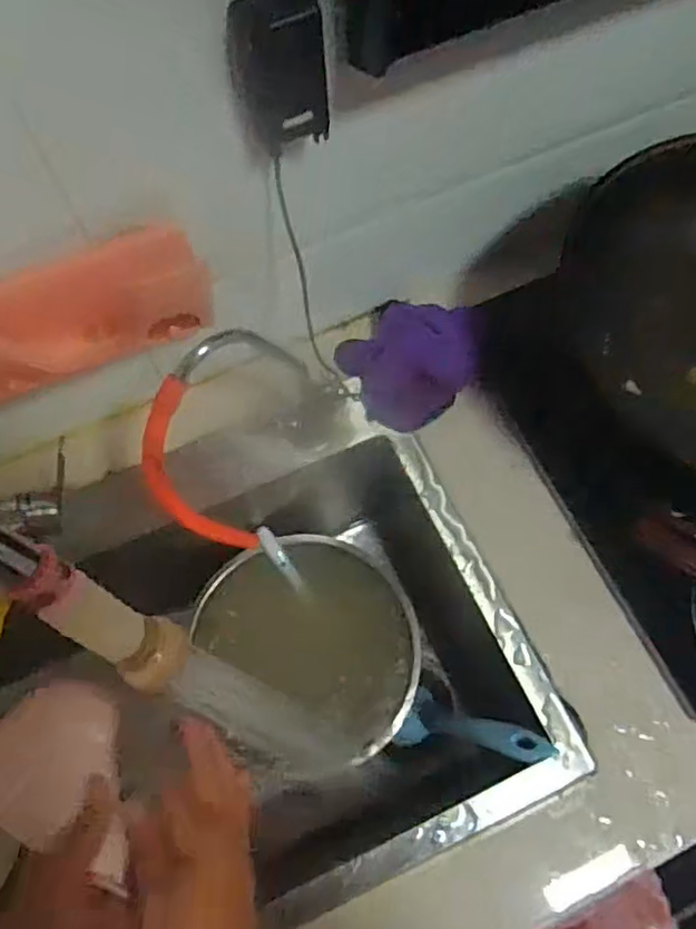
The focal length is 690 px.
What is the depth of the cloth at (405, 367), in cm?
66.4
